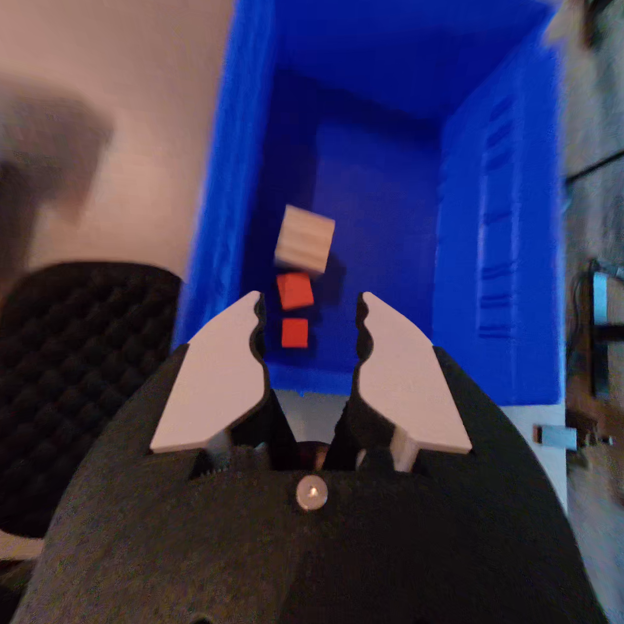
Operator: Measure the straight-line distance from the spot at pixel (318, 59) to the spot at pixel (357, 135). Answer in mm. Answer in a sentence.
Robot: The spot at pixel (318, 59) and the spot at pixel (357, 135) sit about 69 millimetres from each other.
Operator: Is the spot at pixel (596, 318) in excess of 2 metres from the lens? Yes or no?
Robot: no
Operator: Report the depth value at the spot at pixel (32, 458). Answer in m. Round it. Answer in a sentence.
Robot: The camera is separated from the spot at pixel (32, 458) by 0.17 metres.
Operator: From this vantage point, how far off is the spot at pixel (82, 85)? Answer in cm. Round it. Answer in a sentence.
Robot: In camera coordinates, the spot at pixel (82, 85) has a depth of 21 centimetres.
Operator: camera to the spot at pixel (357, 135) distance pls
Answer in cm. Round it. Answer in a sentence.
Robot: From where the picture was taken, the spot at pixel (357, 135) is about 26 centimetres away.
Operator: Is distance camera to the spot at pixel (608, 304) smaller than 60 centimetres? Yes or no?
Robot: no
